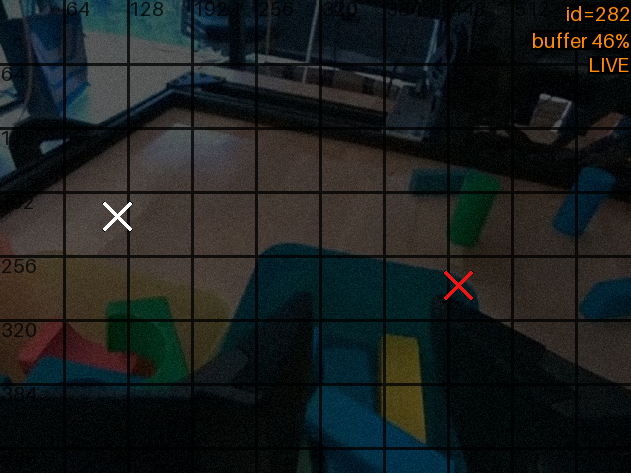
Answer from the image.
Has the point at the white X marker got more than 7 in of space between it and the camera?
yes
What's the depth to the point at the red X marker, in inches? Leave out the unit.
9.7
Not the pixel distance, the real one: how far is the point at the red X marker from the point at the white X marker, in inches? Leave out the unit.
11.4
